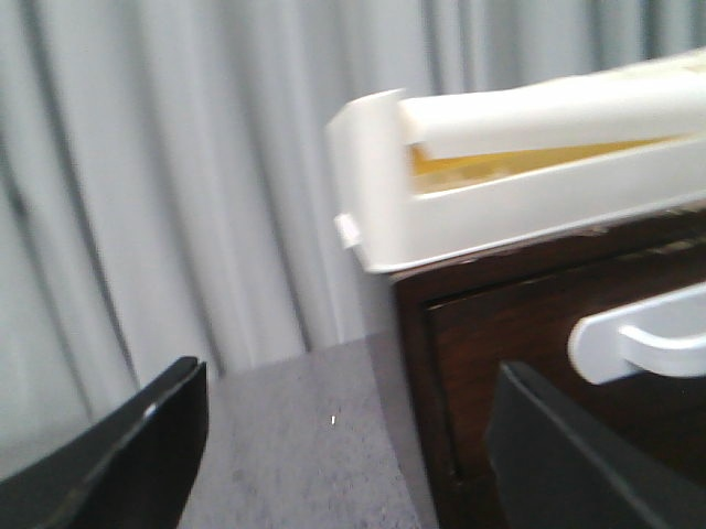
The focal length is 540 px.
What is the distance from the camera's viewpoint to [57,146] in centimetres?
67.9

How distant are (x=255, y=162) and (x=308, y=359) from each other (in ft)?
0.91

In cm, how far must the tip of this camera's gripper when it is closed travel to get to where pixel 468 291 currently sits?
12.3

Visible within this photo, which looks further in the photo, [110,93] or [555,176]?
[110,93]

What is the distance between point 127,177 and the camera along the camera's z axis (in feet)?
2.24

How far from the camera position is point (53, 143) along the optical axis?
66.2 centimetres

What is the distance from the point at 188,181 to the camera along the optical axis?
70.5 centimetres

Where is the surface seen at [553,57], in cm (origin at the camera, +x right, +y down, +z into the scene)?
(27.4, -25.4, 75.3)

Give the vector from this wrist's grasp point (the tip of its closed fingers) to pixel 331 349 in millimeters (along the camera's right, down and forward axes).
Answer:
(-30, 116, 636)

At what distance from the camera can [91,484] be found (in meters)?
0.07

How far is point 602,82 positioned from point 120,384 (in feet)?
2.43

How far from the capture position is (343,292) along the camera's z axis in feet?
2.61

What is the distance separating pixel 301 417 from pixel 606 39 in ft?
2.17

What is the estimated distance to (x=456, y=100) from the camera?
9.02 inches

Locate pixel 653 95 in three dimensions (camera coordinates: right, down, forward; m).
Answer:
(0.127, -0.062, 0.233)

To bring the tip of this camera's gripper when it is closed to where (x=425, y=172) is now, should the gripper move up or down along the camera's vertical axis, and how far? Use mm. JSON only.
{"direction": "up", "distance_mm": 62}

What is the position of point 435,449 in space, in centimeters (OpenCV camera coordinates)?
(3.5, 9.0, 23.7)

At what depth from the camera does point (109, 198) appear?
690 mm

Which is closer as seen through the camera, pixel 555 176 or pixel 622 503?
pixel 622 503

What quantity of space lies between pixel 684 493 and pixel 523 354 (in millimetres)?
176

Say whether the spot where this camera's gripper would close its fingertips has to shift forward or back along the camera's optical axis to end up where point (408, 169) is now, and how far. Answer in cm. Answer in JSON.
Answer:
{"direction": "forward", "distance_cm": 10.9}

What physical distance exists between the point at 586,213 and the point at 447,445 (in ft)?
0.38

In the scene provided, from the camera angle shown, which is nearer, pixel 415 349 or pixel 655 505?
pixel 655 505

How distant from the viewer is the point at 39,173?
672mm

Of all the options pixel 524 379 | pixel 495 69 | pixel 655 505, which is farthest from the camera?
pixel 495 69

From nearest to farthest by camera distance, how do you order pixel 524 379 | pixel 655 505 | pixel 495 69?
pixel 655 505 < pixel 524 379 < pixel 495 69

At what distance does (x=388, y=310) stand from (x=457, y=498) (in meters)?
0.09
